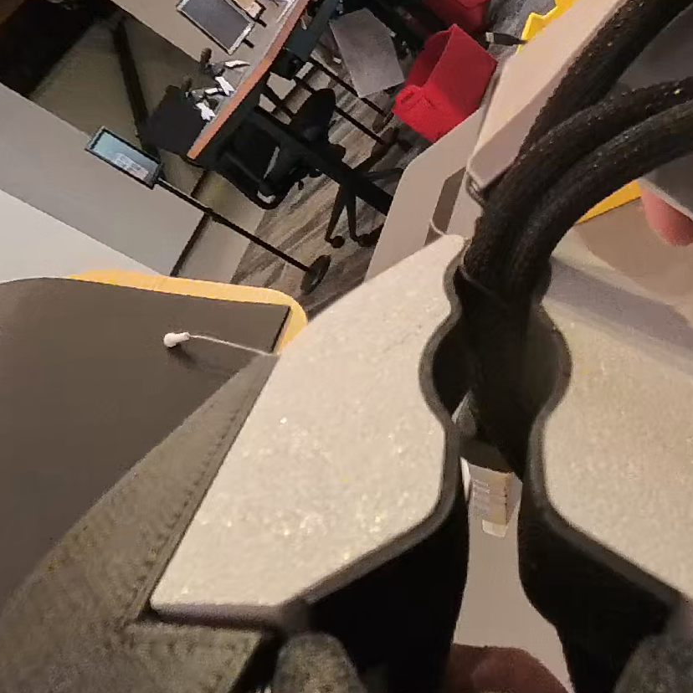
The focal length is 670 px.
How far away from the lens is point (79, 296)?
603 millimetres

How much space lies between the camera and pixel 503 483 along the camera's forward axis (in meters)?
0.15

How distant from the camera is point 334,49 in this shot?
13.515ft

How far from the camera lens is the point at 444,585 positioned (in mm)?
78

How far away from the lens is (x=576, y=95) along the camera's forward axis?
0.359 feet

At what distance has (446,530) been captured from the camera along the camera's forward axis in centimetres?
7.1

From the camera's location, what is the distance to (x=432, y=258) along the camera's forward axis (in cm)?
11.3

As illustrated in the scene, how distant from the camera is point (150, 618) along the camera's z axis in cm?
7.0

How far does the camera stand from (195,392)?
522 mm
